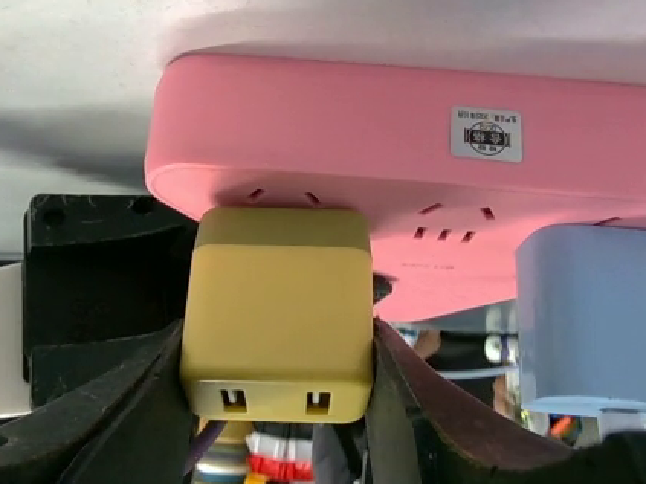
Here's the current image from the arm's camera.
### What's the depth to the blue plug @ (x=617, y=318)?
I'd say 14.4 cm.

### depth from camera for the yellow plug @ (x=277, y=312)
That's 12.6 cm.

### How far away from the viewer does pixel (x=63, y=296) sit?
21.7 cm from the camera.

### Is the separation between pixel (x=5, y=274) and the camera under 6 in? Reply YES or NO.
NO

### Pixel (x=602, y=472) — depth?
Close to 3.6 cm.

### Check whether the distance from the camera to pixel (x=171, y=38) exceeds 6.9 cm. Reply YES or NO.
YES

